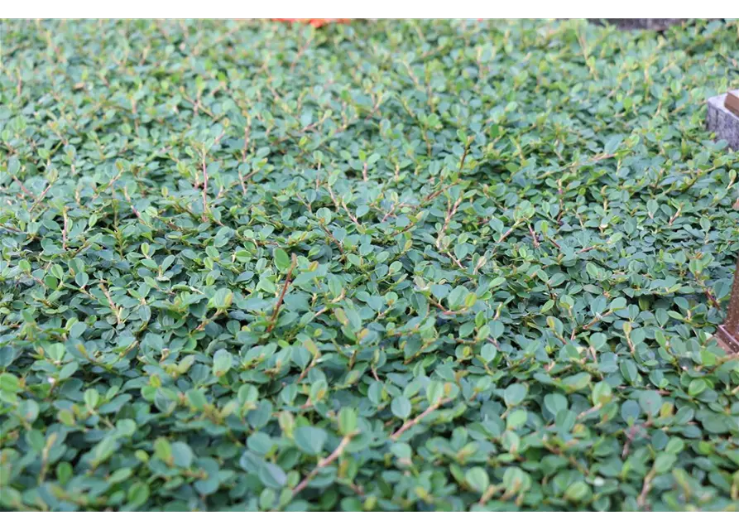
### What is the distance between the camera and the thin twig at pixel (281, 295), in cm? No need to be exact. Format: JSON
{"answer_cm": 106}

